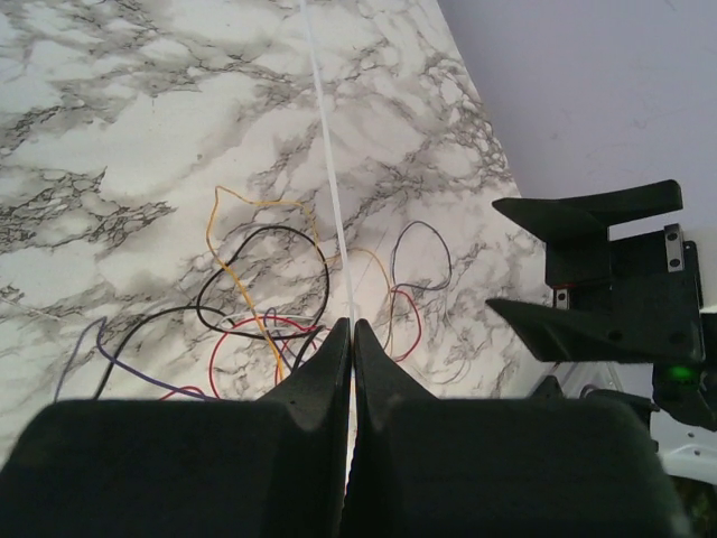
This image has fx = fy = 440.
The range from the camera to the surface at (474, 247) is 62 cm.
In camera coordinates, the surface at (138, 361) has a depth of 32 cm.
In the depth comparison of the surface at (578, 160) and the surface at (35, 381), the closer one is the surface at (35, 381).
